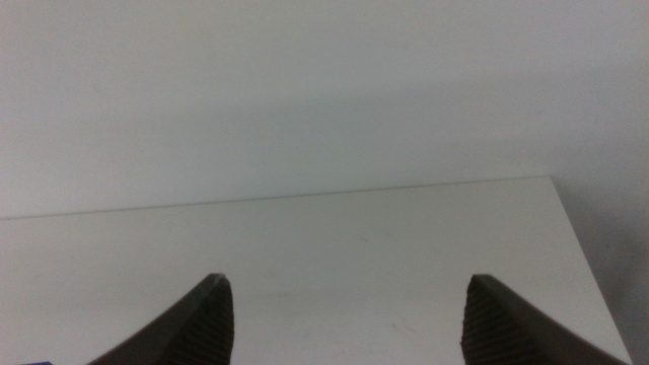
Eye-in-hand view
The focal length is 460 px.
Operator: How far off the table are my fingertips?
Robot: About 15.1 inches.
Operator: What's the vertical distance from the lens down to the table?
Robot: About 19.3 inches.
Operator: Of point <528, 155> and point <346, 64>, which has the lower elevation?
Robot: Point <528, 155>.
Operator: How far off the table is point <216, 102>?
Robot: About 6.1 inches.
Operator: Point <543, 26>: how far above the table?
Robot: About 8.6 inches.
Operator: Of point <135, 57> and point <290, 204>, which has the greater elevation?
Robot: Point <135, 57>.
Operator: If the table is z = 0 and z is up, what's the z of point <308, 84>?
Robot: About 6.8 inches.
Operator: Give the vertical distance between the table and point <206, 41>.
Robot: About 9.4 inches.
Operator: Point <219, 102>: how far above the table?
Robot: About 6.1 inches.
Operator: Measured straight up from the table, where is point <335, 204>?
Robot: About 0.0 inches.
